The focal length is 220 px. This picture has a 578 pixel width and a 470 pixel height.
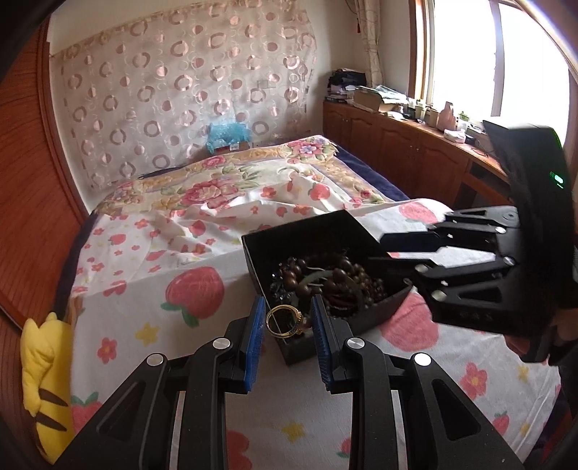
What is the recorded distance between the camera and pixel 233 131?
1700 mm

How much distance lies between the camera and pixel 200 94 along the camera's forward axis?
1.41m

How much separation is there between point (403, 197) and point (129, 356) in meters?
1.07

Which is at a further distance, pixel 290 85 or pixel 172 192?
pixel 290 85

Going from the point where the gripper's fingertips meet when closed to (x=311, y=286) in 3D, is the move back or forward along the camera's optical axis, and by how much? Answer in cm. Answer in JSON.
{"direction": "forward", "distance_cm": 7.9}

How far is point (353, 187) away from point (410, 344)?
2.831ft

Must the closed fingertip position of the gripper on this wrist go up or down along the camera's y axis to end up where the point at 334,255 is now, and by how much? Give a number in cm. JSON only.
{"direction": "up", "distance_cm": 2.4}

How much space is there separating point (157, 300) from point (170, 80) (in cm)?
185.0

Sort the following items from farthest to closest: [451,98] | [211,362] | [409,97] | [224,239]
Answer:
[409,97] → [451,98] → [224,239] → [211,362]

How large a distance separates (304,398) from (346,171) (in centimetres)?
109.0

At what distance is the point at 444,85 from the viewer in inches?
43.48

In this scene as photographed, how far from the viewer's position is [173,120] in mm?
1441

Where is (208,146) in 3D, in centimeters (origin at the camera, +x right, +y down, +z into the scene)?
(-68.4, -84.7, 166.7)

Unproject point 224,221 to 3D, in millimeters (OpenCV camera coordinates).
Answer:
(-226, -88, 759)

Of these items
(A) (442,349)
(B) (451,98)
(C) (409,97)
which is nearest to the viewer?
(A) (442,349)

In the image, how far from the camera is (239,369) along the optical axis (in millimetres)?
69

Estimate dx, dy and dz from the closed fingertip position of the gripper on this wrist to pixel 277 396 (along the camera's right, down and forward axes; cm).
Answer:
(-1.0, 9.6, 3.1)

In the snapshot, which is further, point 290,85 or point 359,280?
point 290,85

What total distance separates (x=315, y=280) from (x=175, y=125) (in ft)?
6.22

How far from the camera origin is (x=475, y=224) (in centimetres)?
12.9

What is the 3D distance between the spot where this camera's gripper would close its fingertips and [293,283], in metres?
0.08

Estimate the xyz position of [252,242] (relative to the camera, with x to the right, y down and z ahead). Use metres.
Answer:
(-0.038, -0.004, 0.231)

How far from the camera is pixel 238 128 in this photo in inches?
67.20

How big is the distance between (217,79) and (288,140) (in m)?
0.89

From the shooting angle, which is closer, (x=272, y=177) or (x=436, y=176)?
(x=272, y=177)

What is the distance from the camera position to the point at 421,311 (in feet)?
0.70

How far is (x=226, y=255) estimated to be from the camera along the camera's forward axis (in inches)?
11.26
